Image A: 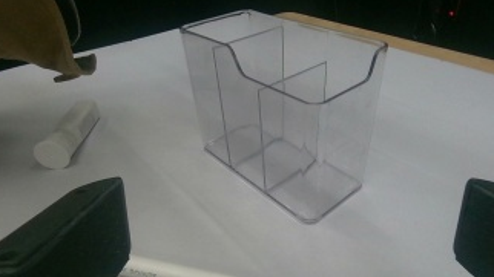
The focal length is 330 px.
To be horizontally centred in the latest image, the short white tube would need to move right.
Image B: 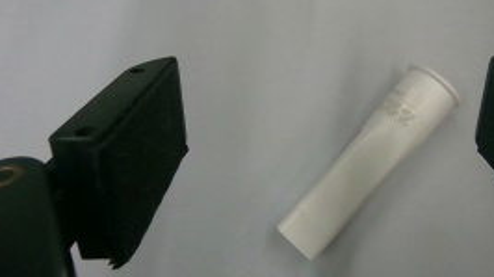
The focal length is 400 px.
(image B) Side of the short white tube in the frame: right.
